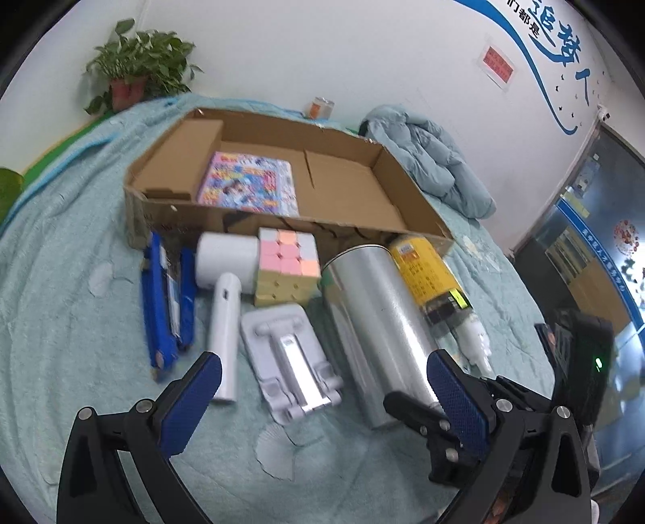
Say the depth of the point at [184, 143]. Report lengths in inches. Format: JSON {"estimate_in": 11.2}
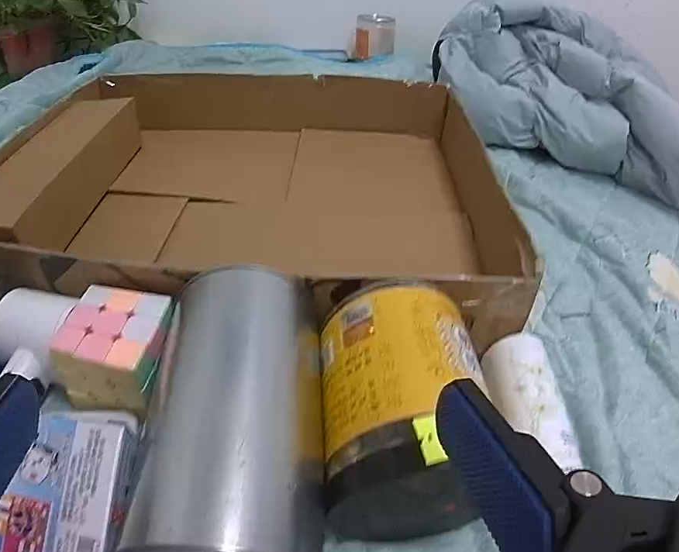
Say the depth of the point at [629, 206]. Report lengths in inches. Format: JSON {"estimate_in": 19.8}
